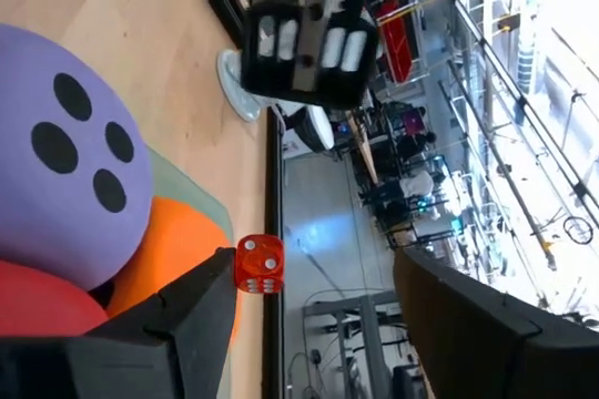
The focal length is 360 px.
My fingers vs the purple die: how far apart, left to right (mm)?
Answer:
80 left
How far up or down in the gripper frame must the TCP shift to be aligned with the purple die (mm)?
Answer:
25 up
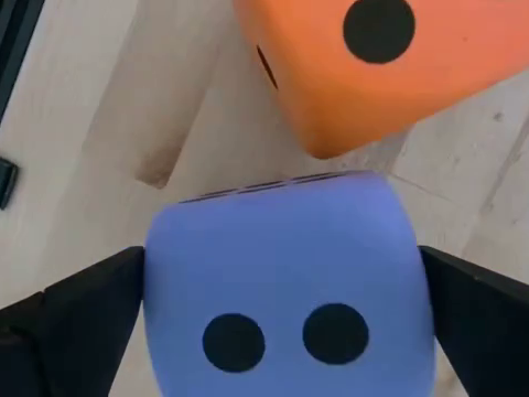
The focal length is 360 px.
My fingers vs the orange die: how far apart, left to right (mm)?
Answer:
19 right
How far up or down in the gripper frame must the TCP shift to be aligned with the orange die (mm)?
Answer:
57 up
